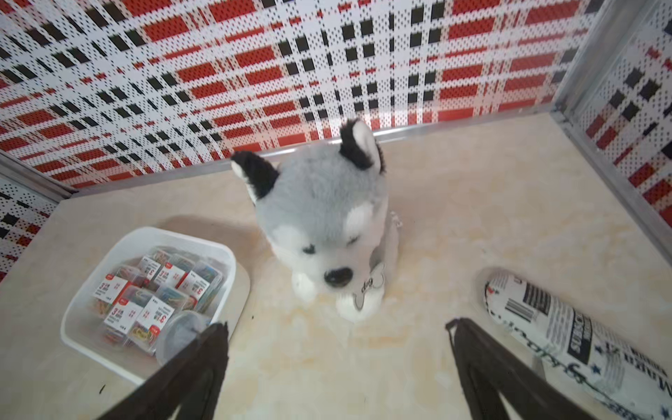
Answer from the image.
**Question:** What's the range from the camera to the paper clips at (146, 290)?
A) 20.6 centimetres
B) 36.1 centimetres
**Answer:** B

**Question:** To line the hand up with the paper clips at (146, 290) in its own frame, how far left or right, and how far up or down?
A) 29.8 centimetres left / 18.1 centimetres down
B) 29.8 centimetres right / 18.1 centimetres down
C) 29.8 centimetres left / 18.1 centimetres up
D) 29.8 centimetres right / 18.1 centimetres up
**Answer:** A

